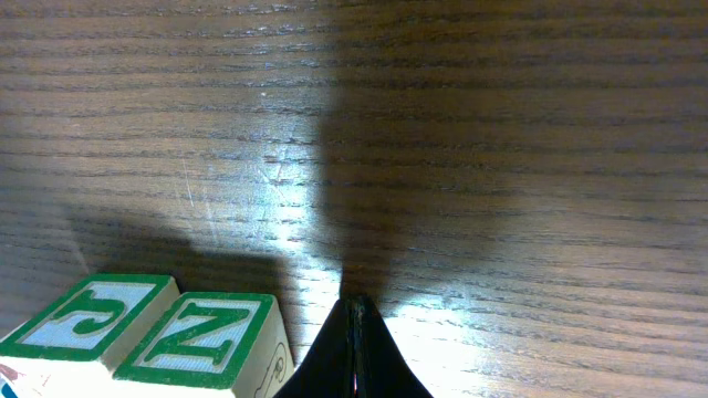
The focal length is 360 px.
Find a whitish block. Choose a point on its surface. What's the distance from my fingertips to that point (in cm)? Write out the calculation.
Where the fingertips would meet: at (349, 329), depth: about 9.5 cm
Whitish block: at (212, 353), depth: about 8.0 cm
Forward = object depth - fingertip depth = 8.0 - 9.5 = -1.5 cm
Right of the fingertips: about -3.1 cm
Down from the fingertips: about 0.0 cm
Total distance = sqrt(forward^2 + right^2 + down^2) = sqrt((-1.5)^2 + (-3.1)^2 + 0.0^2) = 3.4 cm
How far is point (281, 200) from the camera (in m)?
0.08
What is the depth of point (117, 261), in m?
0.10
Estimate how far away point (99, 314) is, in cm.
8.8
